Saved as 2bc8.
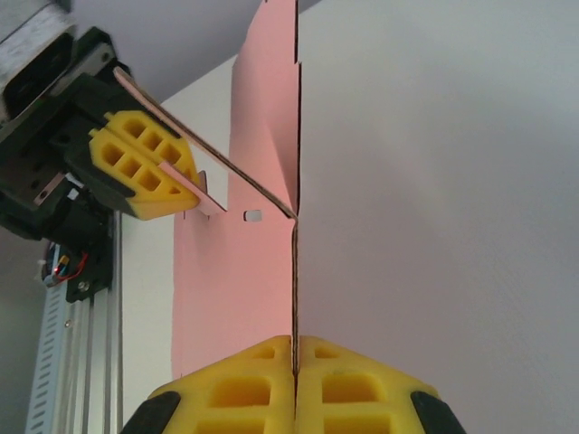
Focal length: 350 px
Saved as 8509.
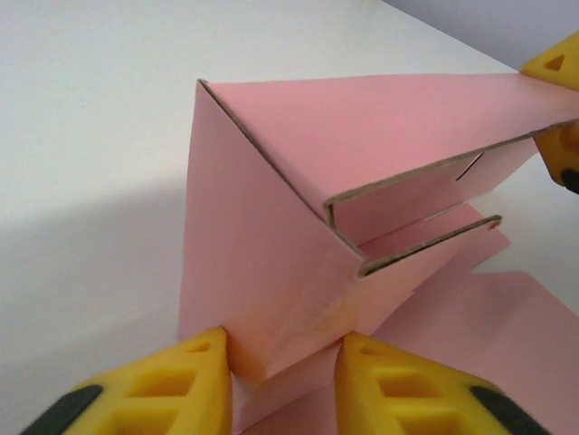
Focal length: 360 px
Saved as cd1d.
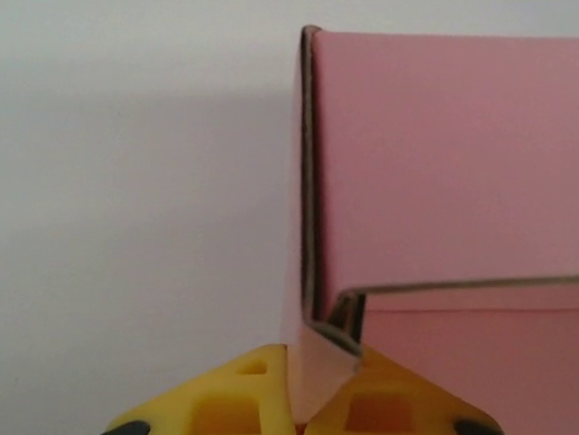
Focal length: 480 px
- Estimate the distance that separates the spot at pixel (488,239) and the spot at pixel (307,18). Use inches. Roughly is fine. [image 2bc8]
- 19 in.
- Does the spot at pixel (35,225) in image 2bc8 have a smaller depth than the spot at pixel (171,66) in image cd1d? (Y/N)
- N.
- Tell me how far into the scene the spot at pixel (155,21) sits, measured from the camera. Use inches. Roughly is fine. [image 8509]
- 13 in.
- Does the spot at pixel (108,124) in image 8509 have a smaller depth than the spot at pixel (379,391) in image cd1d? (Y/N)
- N.
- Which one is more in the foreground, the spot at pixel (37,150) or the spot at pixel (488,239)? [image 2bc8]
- The spot at pixel (37,150).
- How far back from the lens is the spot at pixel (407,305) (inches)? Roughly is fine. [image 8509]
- 7 in.
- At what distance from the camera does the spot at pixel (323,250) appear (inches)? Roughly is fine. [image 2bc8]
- 14 in.
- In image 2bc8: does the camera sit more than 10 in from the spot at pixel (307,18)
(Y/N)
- Y.
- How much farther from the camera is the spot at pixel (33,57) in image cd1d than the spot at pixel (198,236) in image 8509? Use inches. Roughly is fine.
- 6 in.
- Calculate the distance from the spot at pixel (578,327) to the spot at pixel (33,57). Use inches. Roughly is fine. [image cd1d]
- 11 in.
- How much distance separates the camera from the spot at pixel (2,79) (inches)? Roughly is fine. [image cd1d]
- 9 in.
